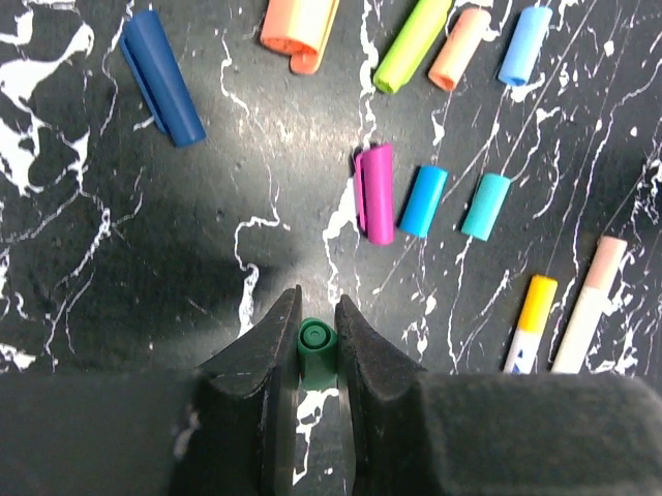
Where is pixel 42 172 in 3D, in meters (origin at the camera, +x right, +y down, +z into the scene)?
(-0.095, -0.027, 0.135)

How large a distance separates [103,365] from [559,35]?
245 millimetres

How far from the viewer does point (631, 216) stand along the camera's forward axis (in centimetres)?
23.2

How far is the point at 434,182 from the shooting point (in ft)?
0.567

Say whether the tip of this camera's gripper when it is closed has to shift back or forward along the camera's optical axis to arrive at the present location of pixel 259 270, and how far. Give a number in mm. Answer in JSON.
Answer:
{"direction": "forward", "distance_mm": 19}

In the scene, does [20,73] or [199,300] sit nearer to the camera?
[20,73]

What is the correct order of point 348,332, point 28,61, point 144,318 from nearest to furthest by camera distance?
point 348,332 < point 28,61 < point 144,318

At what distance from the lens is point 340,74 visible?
0.158 metres

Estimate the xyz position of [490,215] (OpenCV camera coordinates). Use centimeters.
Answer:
(7.7, -1.6, 18.7)

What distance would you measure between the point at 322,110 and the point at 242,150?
0.035 metres

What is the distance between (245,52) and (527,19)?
12.1cm

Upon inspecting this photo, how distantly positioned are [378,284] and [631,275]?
0.173 metres

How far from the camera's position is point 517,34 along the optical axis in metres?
0.173

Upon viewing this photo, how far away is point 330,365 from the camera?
12.3 centimetres

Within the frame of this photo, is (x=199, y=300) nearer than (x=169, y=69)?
No

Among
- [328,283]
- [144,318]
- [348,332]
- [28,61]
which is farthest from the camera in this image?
[328,283]

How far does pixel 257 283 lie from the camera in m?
0.170

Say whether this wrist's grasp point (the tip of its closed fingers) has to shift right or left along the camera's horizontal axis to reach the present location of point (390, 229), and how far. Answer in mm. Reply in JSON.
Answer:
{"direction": "right", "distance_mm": 30}

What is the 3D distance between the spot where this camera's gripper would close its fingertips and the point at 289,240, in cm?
3.3

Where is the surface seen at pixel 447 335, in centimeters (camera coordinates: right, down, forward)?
(6.4, 4.4, 21.1)

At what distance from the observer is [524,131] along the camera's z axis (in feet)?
0.633

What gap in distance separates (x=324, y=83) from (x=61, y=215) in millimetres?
107

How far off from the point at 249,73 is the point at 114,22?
46mm

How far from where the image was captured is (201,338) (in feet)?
0.552

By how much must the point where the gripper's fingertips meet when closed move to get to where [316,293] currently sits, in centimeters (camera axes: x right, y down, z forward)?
(-0.2, 0.0, 3.1)

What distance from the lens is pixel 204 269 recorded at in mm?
161

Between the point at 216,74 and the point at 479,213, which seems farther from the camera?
the point at 479,213
